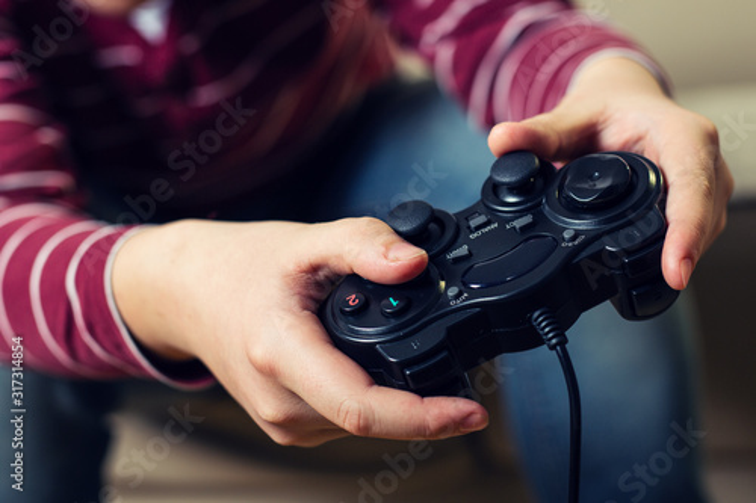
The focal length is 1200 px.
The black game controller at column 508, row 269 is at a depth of 46.9 cm.
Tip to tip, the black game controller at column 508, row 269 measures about 14.0 cm.
